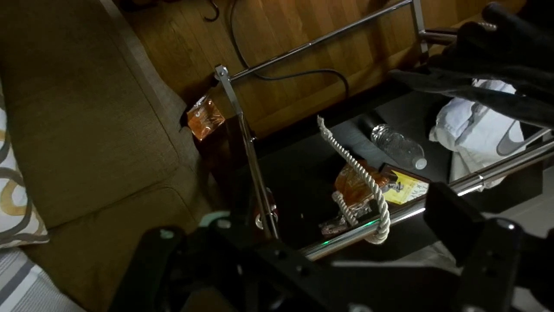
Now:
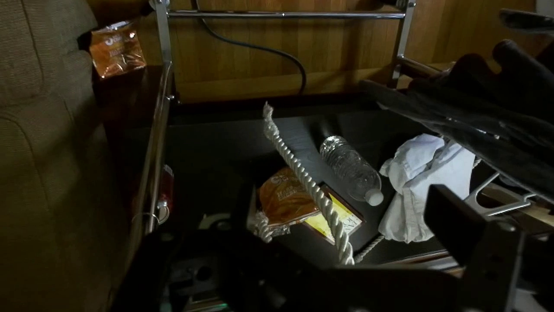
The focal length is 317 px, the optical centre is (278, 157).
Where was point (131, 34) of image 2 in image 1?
[209, 102]
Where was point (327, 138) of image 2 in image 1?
[373, 129]
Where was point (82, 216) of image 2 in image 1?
hidden
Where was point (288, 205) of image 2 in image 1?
[359, 188]
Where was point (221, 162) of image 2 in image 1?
[301, 172]
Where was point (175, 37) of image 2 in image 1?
[238, 92]
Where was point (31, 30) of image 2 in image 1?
[166, 131]
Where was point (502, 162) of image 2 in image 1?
[501, 106]
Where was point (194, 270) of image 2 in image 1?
on the gripper
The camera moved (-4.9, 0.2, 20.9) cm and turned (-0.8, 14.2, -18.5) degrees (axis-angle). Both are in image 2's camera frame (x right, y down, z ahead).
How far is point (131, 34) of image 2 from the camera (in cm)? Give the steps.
In image 1: (209, 102)
Lens distortion: small
Without the rotation = (209, 102) rotated by (0.8, -14.2, 18.5) degrees = (146, 59)
Disparity in y = 59 - 34 = 25 px
Pixels from centre = 59 - 157 = -98 px
Depth = (focal length * move down - pixels from centre * move ahead) / disparity = (317 * 0.2 - (-98) * 20.9) / 25 = (63.4 - (-2048.2)) / 25 = 2111.6 / 25 = 84.5 cm
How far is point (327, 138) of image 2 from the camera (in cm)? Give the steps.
In image 1: (373, 129)
Lens distortion: small
Without the rotation = (373, 129) rotated by (0.8, -14.2, 18.5) degrees = (298, 144)
Disparity in x = 298 - 327 = -29 px
Pixels from centre = 298 - 278 = 20 px
Depth = (focal length * move right - pixels from centre * move ahead) / disparity = (317 * (-4.9) - 20 * 20.9) / (-29) = (-1553.3 - 418) / (-29) = -1971.3 / (-29) = 68.0 cm
